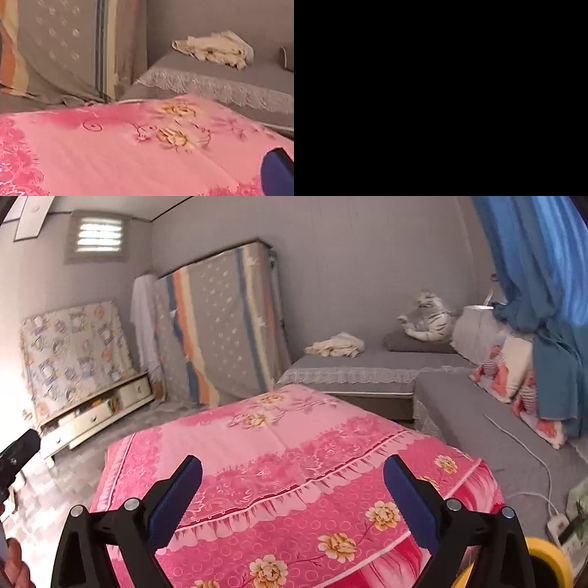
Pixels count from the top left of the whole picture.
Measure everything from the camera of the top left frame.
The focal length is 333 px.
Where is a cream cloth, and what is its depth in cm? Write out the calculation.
Location: (215, 48)
Edge pixels: (185, 39), (253, 54)
Span in pixels = √((253 - 185)² + (54 - 39)²) = 70 px
Real span ≈ 46.1 cm
Depth = focal length · real span / span in pixels = 333 · 46.1 / 70 = 219.3 cm
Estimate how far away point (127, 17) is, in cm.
214.8
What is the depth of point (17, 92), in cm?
237.4
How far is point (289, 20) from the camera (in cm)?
229.2
